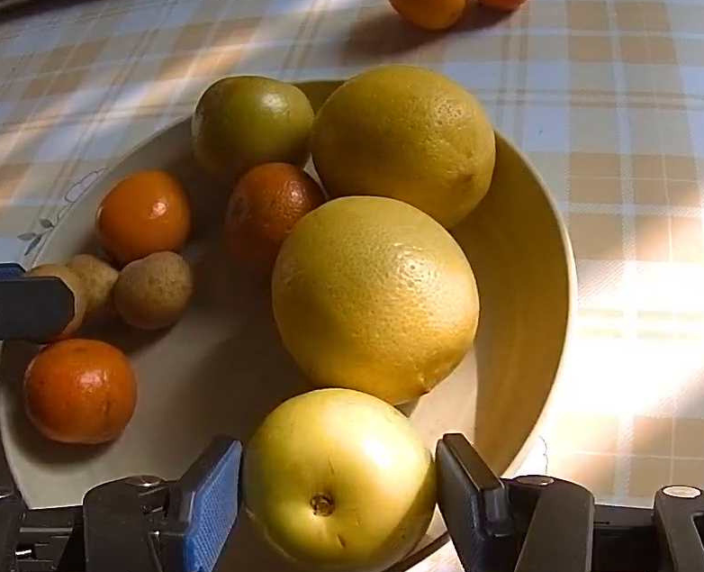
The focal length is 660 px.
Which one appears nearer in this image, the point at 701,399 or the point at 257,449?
the point at 257,449

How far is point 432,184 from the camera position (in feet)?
0.651

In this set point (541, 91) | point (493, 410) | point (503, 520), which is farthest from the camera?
point (541, 91)

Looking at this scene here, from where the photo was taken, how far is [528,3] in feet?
0.985

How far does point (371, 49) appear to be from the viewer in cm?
30.7

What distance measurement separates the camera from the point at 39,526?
0.085 meters

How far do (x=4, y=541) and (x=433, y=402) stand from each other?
0.142m

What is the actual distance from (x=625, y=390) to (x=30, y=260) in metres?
0.254

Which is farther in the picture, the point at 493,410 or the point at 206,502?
the point at 493,410

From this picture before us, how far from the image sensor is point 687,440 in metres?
0.177

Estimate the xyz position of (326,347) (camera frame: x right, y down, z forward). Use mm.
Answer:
(-6, 15, 168)

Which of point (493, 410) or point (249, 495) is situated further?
point (493, 410)

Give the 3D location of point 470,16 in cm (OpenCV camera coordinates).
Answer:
(5.7, -13.0, 30.4)

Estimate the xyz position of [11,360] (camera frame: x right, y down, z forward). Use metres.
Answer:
(-0.124, 0.027, 0.222)

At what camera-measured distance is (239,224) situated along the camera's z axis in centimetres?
22.0

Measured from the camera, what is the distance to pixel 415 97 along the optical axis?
0.201m

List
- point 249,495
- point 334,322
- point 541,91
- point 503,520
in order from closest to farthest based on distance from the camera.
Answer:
point 503,520 → point 249,495 → point 334,322 → point 541,91

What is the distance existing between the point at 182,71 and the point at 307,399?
9.98 inches

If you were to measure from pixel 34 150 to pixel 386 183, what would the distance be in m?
0.230

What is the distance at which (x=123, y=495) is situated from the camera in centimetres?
9.2

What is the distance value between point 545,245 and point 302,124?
0.095 metres

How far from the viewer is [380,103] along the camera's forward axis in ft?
0.670

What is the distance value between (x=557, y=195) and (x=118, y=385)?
165 millimetres
